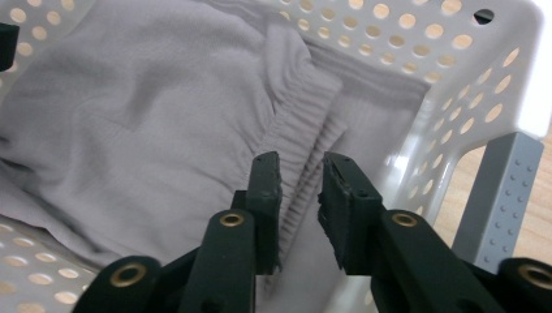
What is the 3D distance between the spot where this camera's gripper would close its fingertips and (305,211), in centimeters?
6.8

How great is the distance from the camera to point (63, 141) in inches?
6.98

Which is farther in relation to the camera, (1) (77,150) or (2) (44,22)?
(2) (44,22)

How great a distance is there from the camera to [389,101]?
0.194 metres

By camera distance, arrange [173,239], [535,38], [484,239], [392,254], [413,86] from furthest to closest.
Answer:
[413,86] → [173,239] → [535,38] → [484,239] → [392,254]

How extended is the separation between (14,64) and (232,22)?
0.505 ft

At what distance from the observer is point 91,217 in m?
0.168

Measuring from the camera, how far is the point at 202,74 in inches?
7.25

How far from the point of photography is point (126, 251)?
16.3 centimetres

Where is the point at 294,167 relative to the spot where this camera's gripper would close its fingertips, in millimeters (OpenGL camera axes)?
(2, 3, -44)

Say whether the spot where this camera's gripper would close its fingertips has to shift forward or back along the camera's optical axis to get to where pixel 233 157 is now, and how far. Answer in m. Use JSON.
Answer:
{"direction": "forward", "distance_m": 0.060}

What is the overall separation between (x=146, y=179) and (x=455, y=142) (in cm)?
17.4

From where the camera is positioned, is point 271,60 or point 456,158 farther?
point 271,60

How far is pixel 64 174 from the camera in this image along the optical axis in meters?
0.173

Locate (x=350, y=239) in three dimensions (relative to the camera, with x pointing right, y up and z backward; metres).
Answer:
(0.022, -0.023, -0.080)

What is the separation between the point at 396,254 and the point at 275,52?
142 millimetres

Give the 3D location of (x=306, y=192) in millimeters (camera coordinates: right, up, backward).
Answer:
(20, -21, -174)

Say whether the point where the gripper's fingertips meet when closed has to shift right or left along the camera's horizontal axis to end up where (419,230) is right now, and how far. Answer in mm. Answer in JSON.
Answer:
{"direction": "right", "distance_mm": 26}

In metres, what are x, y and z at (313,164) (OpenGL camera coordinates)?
(0.024, -0.005, -0.174)

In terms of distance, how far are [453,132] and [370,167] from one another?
0.052m

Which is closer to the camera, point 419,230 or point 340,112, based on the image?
point 419,230

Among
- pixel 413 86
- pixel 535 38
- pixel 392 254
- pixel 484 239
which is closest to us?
pixel 392 254

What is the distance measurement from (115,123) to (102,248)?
0.076 m

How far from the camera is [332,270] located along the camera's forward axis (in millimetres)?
167

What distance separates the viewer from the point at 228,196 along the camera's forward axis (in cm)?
16.9

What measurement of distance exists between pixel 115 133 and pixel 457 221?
0.724 feet

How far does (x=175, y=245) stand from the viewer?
0.536ft
